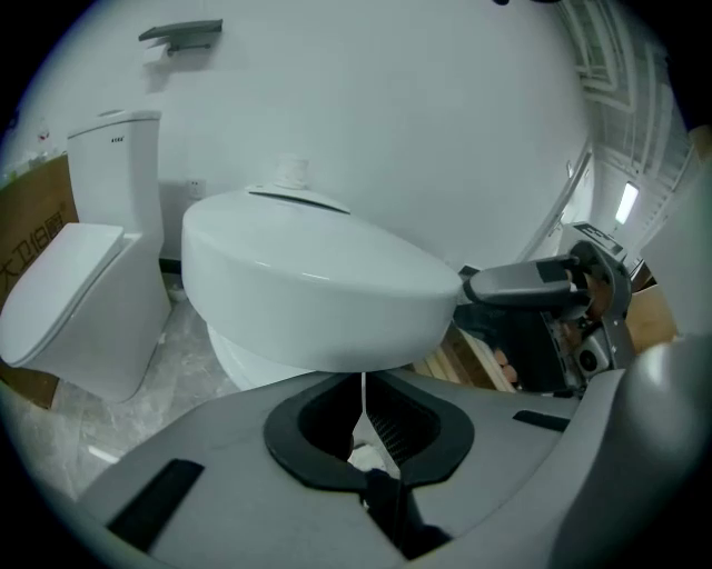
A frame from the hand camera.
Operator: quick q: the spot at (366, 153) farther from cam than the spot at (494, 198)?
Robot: No
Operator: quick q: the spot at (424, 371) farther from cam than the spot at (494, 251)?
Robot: No
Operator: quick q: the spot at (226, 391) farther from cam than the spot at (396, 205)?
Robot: No
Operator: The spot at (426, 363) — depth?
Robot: 71.5 cm
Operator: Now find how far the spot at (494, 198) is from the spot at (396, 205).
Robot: 70.9 cm
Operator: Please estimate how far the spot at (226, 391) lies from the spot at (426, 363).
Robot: 81.2 cm
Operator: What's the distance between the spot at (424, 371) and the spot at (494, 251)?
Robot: 118.7 cm
